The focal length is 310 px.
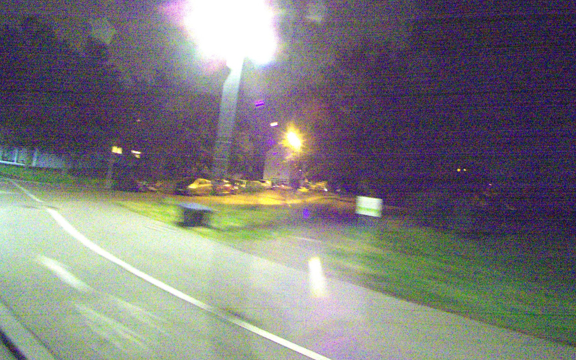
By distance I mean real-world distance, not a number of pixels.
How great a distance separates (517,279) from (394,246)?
309 cm

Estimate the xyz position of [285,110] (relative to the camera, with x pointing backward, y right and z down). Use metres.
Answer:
(-3.82, -0.03, -0.82)

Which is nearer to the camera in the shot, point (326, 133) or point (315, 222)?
point (315, 222)

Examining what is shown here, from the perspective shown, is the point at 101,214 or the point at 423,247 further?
the point at 423,247

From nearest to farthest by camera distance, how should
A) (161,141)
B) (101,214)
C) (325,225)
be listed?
(101,214) < (325,225) < (161,141)

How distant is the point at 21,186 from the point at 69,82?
975 centimetres

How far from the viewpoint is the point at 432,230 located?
42.8ft

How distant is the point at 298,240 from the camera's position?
9376mm

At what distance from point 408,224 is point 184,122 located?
2500 centimetres

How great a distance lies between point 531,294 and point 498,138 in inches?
237

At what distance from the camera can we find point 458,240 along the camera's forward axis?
1180 cm

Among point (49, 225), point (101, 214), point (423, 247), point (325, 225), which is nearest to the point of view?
point (49, 225)

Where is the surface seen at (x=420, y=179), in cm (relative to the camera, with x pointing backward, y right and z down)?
(-2194, 935, 0)

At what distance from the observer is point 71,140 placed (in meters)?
23.2

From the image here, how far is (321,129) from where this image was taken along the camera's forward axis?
125ft

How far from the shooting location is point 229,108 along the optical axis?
351 inches

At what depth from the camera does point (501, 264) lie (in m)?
9.05

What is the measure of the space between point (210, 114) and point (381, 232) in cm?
3049

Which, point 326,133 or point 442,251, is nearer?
point 442,251

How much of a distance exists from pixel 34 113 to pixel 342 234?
23.2 meters

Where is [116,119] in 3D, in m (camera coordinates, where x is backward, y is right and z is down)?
(-24.26, -13.43, -4.59)

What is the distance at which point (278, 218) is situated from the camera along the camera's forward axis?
1316 centimetres

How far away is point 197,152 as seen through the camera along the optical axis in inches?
1251
